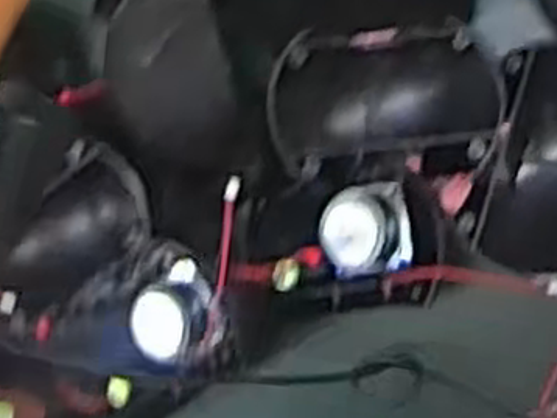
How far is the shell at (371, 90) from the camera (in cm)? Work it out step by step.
Edges: (265, 111), (496, 66)
True span: about 13.9 cm
Span in the image = sqrt((496 - 265)^2 + (111 - 66)^2) = 235 px
Focal length: about 1140 px
Depth = focal length * true span / span in the image = 1140 * 13.9 / 235 = 67.4 cm
